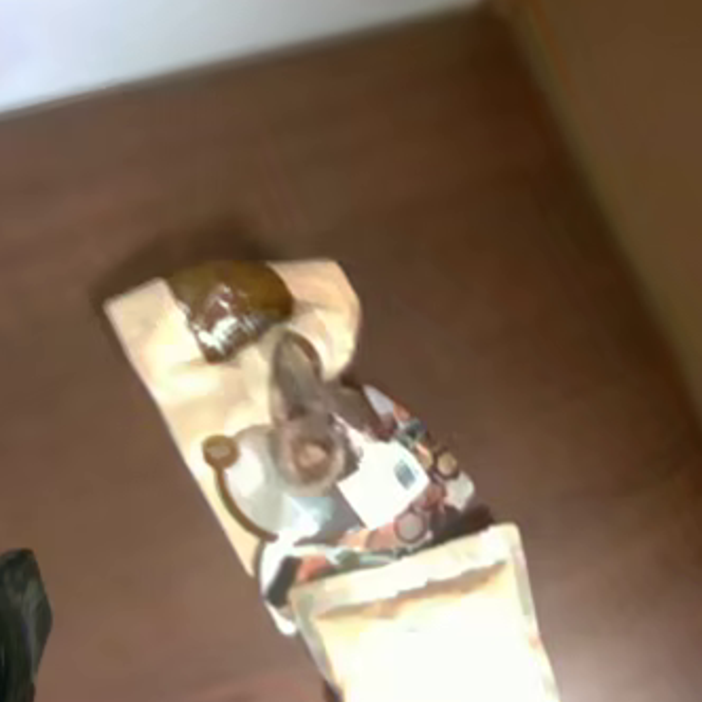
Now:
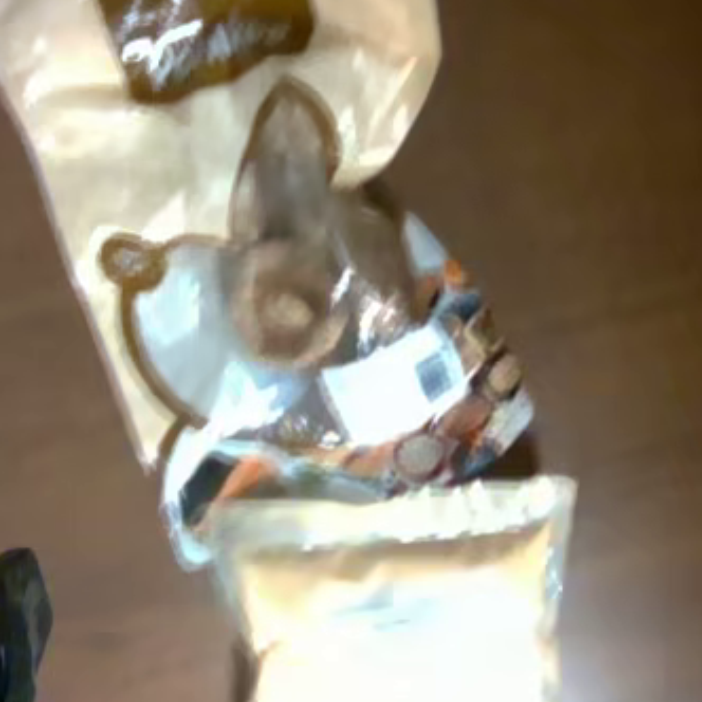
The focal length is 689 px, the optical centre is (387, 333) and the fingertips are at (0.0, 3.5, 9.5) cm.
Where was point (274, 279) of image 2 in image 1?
[300, 439]
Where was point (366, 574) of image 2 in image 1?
[397, 613]
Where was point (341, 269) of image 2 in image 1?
[335, 422]
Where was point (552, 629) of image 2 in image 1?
[538, 635]
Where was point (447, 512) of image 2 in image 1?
[438, 561]
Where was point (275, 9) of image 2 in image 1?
[271, 301]
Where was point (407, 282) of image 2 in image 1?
[374, 422]
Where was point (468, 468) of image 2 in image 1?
[441, 527]
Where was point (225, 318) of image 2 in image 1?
[276, 469]
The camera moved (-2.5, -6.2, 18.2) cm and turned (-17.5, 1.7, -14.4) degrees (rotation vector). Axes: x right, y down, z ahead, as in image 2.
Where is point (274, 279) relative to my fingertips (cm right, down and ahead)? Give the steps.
Match in image 1: (300, 439)
Lens distortion: small
Without the rotation = (300, 439) rotated by (17.5, -1.7, 14.4) degrees = (281, 201)
Parallax in y = 201 - 279 = -78 px
Pixels from centre = 201 - 333 = -132 px
Depth = (focal length * move down - pixels from centre * move ahead) / parallax = (689 * (-6.2) - (-132) * 18.2) / (-78) = (-4271.8 - (-2402.4)) / (-78) = -1869.4 / (-78) = 24.0 cm
Right of the camera = (x - centre x) * depth / focal length = (274 - 387) * 24.0 / 689 = -3.9 cm
Down from the camera = (y - centre y) * depth / focal length = (279 - 333) * 24.0 / 689 = -1.9 cm
Offset = (right, down, depth) - fingertips = (-3.9, -1.9, 24.0) - (0.0, 3.5, 9.5) = (-3.9, -5.4, 14.5) cm
Between the fingers? no
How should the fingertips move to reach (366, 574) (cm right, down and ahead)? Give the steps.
Match in image 1: (397, 613)
Lens distortion: small
Without the rotation = (397, 613) rotated by (17.5, -1.7, 14.4) degrees = (337, 383)
Parallax in y = 383 - 574 = -191 px
Pixels from centre = 383 - 333 = 50 px
Depth = (focal length * move down - pixels from centre * move ahead) / parallax = (689 * (-6.2) - 50 * 18.2) / (-191) = (-4271.8 - 910) / (-191) = -5181.8 / (-191) = 27.1 cm
Right of the camera = (x - centre x) * depth / focal length = (366 - 387) * 27.1 / 689 = -0.8 cm
Down from the camera = (y - centre y) * depth / focal length = (574 - 333) * 27.1 / 689 = 9.5 cm
Offset = (right, down, depth) - fingertips = (-0.8, 9.5, 27.1) - (0.0, 3.5, 9.5) = (-0.8, 6.0, 17.6) cm
Between the fingers? no
